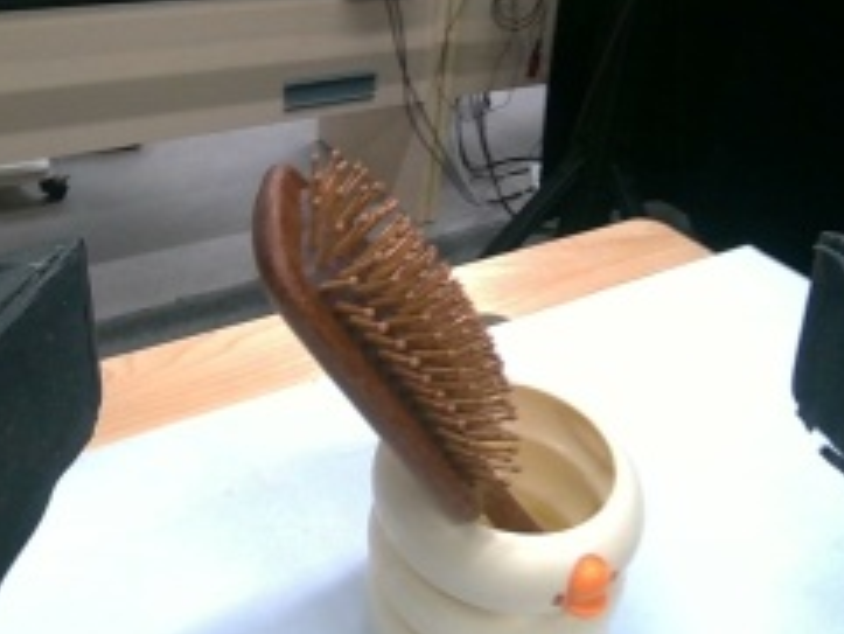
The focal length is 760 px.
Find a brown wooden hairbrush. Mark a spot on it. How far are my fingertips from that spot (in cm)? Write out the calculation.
Where the fingertips would meet: at (435, 263), depth ≈ 11.2 cm
Brown wooden hairbrush: at (372, 299), depth ≈ 21.2 cm
Ahead = object depth - fingertip depth = 21.2 - 11.2 = 10.0 cm
Right of the fingertips ≈ -0.8 cm
Down from the fingertips ≈ 1.6 cm
Total distance = √(ahead² + right² + down²) = √(10.0² + (-0.8)² + 1.6²) = 10.2 cm
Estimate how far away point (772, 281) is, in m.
0.585
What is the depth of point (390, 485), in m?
0.275
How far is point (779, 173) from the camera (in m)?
1.433
